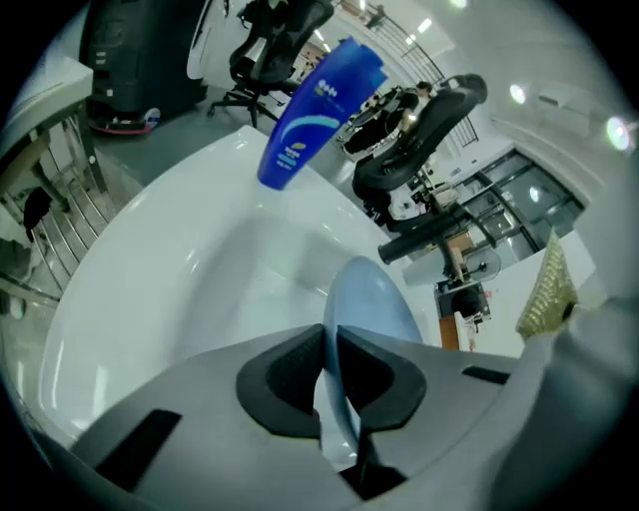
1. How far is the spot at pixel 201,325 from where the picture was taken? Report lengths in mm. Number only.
98
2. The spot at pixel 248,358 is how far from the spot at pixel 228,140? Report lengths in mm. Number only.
248
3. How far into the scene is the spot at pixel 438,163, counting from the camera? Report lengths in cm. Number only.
384.7
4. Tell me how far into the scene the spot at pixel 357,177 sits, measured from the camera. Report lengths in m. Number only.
0.728
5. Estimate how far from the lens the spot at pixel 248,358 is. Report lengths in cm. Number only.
6.0
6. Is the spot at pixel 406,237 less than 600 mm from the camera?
Yes
